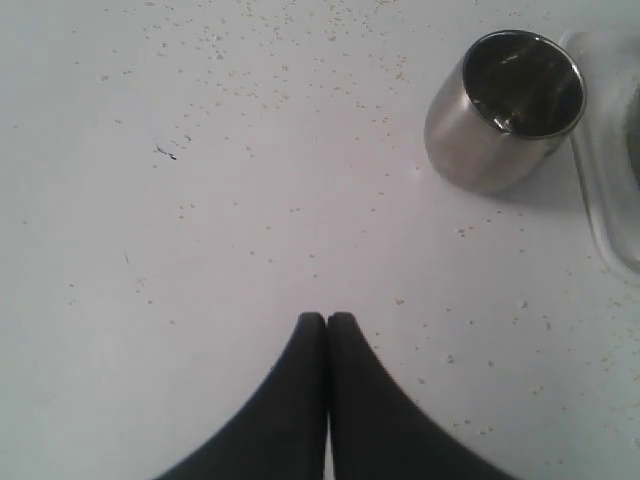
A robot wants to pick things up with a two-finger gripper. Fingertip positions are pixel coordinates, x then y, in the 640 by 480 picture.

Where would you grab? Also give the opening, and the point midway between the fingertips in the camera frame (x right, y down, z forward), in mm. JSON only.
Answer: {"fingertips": [[432, 72], [567, 163]], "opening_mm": 90, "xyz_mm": [101, -57, 278]}

